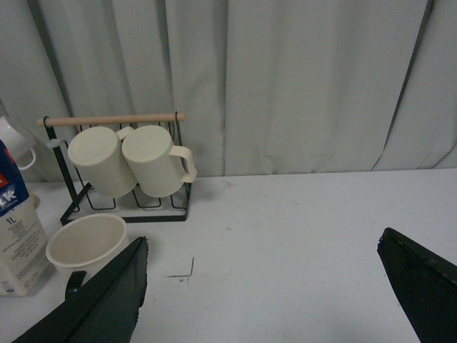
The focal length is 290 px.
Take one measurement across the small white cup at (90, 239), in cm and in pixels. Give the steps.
Real span ~ 9.2 cm
Opposite edges: (57, 269), (117, 216)
Span in the image = sqrt((117 - 57)**2 + (269 - 216)**2) = 80 px
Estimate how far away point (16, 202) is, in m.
0.317
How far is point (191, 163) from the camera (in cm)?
44.0
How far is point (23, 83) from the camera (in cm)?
48.1
